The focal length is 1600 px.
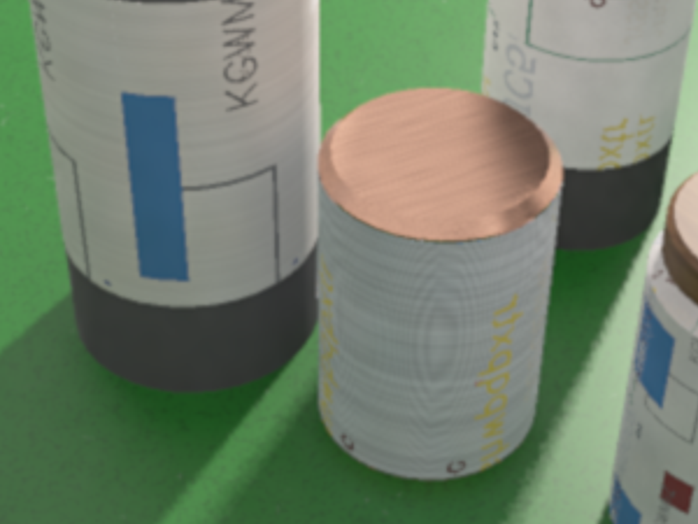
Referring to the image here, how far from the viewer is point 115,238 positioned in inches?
20.37

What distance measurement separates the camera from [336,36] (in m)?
0.727

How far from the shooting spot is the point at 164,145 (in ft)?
1.599

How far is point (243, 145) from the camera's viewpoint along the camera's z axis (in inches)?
19.45

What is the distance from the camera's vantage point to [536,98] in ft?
1.889

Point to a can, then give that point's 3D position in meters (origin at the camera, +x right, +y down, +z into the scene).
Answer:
[433,280], at (0.025, 0.005, 0.464)

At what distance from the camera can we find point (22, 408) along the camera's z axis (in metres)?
0.550

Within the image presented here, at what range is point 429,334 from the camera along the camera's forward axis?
47.8 centimetres

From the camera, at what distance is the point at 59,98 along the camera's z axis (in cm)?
49.6
